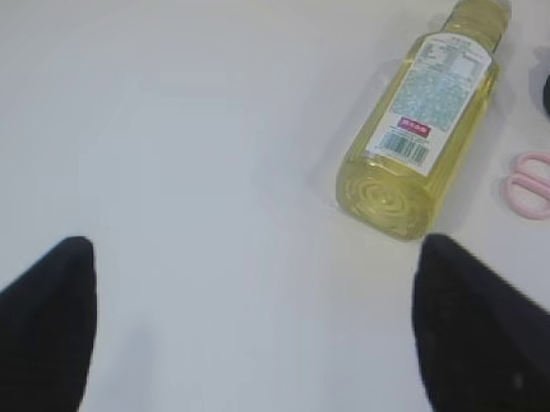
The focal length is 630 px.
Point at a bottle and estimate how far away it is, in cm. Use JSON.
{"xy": [402, 160], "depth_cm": 35.5}
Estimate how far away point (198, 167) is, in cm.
42.5
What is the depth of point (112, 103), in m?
0.460
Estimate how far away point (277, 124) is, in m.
0.450
